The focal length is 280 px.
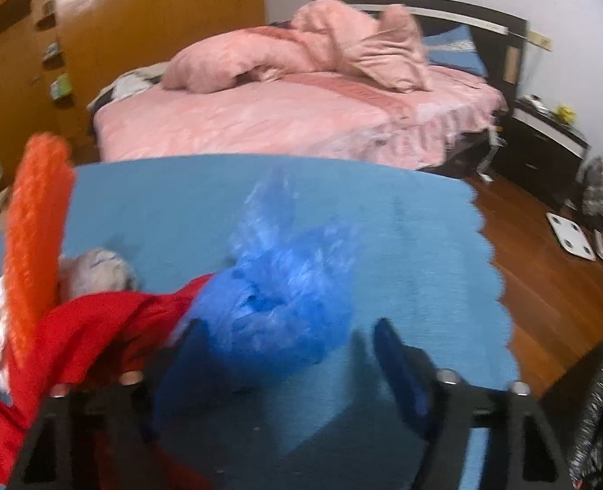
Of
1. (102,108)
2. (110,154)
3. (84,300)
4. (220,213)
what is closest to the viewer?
(84,300)

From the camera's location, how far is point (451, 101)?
808 mm

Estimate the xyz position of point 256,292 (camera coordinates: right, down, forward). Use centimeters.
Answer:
(-1.8, 1.9, 10.9)

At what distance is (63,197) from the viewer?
8.7cm

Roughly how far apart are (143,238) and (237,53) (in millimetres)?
757

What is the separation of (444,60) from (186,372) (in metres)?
1.844

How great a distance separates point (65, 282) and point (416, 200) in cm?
26.1

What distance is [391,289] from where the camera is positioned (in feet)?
0.514

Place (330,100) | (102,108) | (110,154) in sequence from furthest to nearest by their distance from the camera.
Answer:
1. (102,108)
2. (330,100)
3. (110,154)

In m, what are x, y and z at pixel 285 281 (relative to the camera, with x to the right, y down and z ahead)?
(-0.006, 0.015, 0.110)

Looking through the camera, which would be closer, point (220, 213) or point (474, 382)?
point (474, 382)

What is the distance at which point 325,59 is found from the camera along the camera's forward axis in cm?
88.4

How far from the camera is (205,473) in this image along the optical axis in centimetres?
8.4

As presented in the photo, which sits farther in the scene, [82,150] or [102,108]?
[82,150]

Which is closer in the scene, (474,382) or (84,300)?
(84,300)

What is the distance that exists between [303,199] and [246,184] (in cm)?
5.6

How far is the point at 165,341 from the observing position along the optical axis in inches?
4.20

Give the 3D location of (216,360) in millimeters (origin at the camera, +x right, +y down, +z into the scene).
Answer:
(-34, 47, 101)

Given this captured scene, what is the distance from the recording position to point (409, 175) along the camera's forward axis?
248 mm

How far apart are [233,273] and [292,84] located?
2.668ft

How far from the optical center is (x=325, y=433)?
0.100 metres

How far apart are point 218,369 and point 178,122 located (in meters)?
0.596

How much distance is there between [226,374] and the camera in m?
0.104
